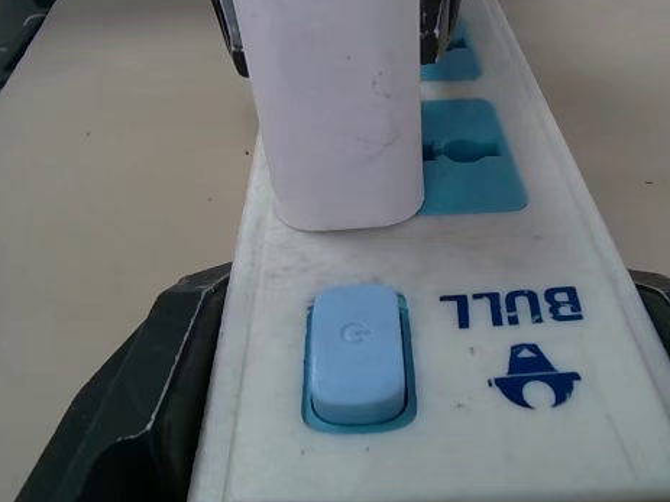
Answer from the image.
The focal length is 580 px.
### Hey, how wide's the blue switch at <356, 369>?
I'd estimate 1.1 cm.

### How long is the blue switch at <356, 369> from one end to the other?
Somewhere around 1.6 cm.

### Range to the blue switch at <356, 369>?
6.4 cm.

